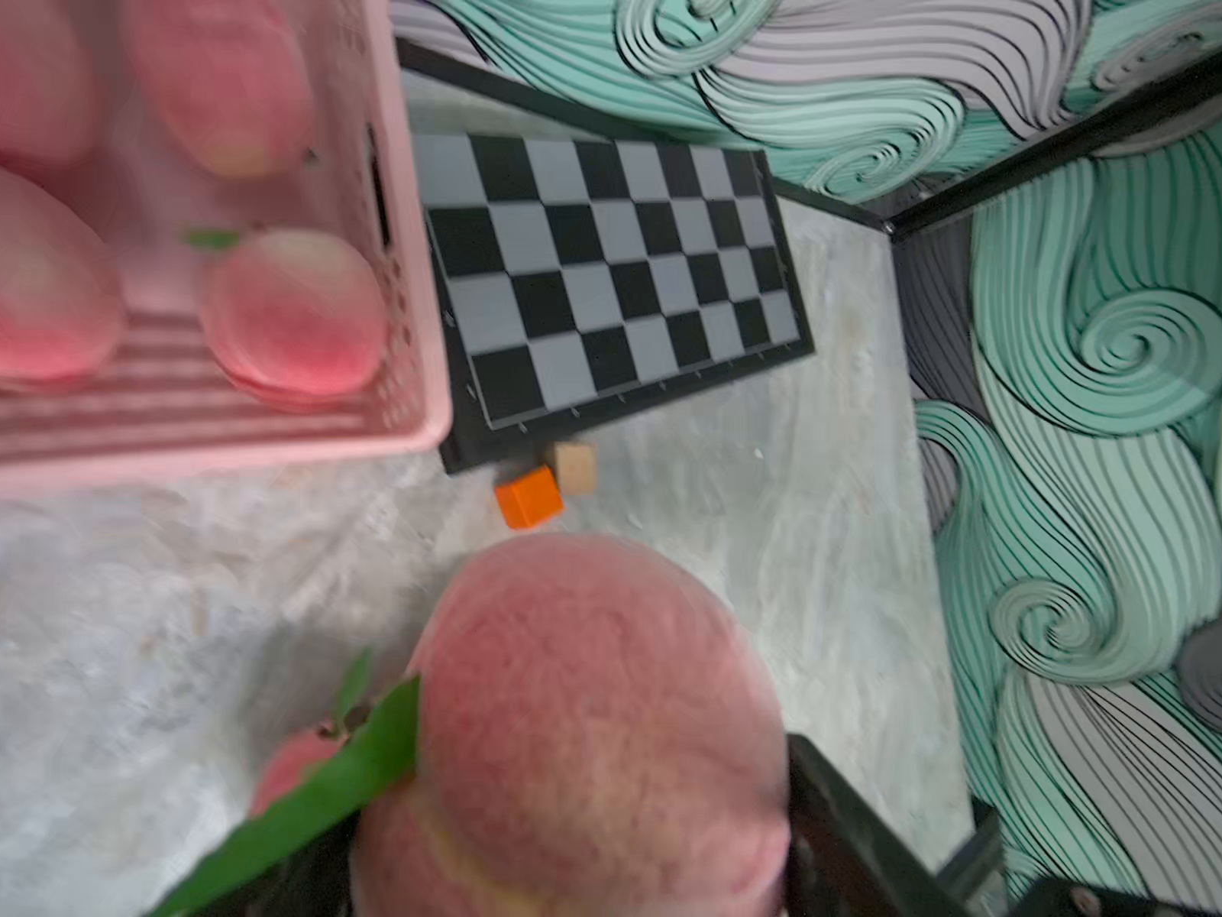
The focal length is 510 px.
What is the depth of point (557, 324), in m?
0.327
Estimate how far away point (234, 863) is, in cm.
6.4
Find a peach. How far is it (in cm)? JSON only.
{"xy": [217, 52], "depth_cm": 21.6}
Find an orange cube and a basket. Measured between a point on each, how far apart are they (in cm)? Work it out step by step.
Orange cube: at (528, 498), depth ≈ 32.0 cm
Basket: at (161, 418), depth ≈ 24.4 cm
Difference across the image ≈ 17.3 cm
Depth difference = 32.0 − 24.4 = 7.6 cm
Straight-line distance = √(difference across the image² + depth difference²) = √(17.3² + 7.6²) = 18.9 cm
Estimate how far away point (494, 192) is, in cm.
31.3
